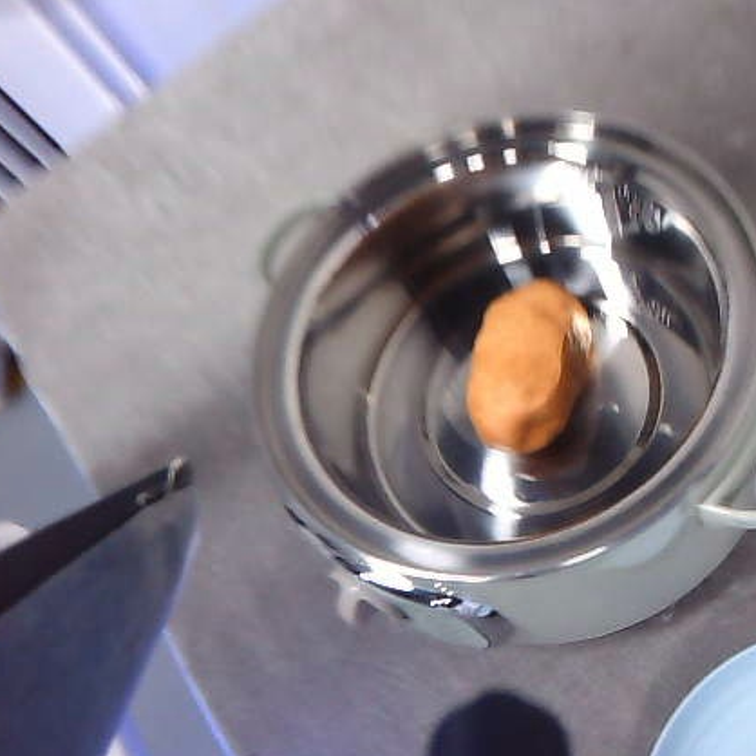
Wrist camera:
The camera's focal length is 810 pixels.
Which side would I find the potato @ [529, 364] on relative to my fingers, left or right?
Pretty sure it's right.
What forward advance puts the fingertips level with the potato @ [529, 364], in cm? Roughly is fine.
Something like 24 centimeters.
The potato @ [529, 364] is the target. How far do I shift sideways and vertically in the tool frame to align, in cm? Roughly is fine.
The gripper should go 2 centimeters right and 8 centimeters down.
